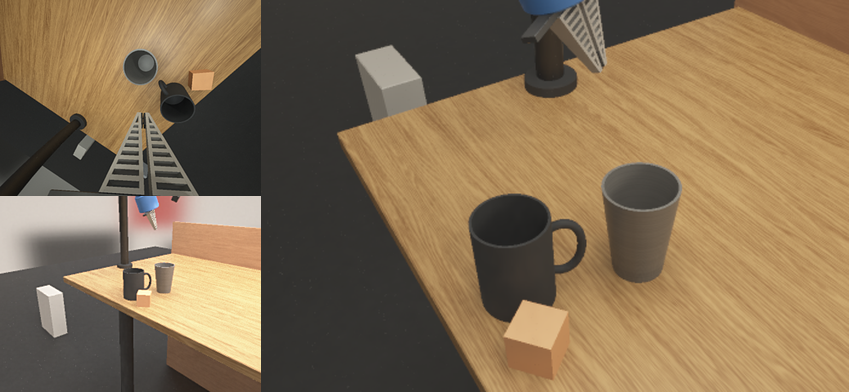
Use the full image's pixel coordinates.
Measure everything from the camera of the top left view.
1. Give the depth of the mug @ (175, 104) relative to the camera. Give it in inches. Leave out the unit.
14
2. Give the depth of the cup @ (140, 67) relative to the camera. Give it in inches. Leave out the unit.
14
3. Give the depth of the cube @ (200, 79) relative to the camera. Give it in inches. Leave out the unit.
11
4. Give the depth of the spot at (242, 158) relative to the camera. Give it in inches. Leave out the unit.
56
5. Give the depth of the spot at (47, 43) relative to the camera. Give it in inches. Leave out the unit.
16
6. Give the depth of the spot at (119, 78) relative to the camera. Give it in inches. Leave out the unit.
15
